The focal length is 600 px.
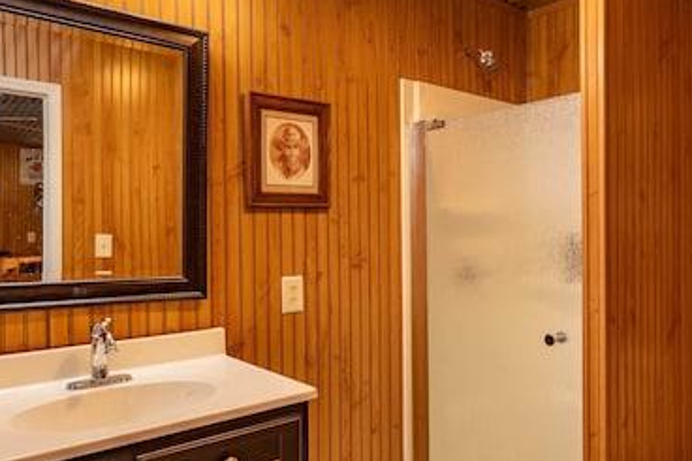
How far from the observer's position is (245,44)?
6.77 feet

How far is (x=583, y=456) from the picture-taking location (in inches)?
69.0

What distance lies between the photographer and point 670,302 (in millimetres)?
1969

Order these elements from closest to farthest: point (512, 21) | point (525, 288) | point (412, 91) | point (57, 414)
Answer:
point (57, 414)
point (525, 288)
point (412, 91)
point (512, 21)

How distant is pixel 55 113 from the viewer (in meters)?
1.73

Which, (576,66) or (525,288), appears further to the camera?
(576,66)

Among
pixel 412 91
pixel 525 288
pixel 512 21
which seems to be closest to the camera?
pixel 525 288

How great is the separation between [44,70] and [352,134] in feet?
3.43

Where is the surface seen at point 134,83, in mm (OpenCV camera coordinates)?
(-621, -437, 1850)

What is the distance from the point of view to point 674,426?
6.50ft

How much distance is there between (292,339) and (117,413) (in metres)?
0.65

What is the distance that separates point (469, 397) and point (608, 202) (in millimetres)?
1017

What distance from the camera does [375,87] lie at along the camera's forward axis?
94.0 inches

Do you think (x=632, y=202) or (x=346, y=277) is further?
(x=346, y=277)

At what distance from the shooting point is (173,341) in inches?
73.9

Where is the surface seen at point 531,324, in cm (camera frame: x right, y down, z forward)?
(66, 33, 206)

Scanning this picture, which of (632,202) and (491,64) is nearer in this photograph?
(632,202)

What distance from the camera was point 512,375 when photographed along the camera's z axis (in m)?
2.14

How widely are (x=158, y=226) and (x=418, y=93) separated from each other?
122 cm

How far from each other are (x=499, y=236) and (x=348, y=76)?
84cm

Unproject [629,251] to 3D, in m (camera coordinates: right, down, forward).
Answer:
(0.87, 0.06, 1.76)

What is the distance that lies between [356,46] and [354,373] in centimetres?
127

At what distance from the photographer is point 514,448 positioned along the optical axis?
2132 mm
